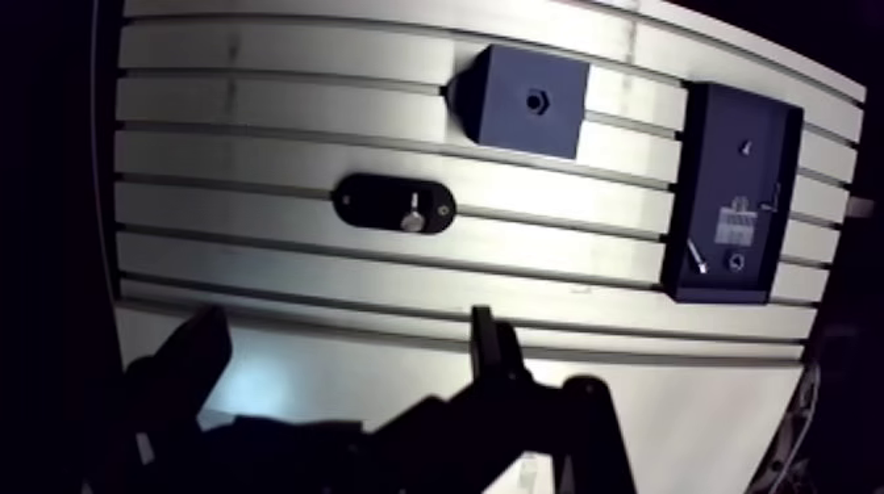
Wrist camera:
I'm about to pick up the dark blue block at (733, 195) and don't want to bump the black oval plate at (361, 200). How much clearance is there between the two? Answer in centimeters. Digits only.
20.5
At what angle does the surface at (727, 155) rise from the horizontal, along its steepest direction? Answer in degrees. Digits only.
0
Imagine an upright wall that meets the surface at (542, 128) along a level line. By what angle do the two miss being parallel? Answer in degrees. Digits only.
89
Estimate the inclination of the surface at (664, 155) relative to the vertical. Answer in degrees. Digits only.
90
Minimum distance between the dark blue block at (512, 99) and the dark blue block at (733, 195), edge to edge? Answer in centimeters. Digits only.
12.9
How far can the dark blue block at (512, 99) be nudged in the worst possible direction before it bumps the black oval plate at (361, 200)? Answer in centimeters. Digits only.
5.1
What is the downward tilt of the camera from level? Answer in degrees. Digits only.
74
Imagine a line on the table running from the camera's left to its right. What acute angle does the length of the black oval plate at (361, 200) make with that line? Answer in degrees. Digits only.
8
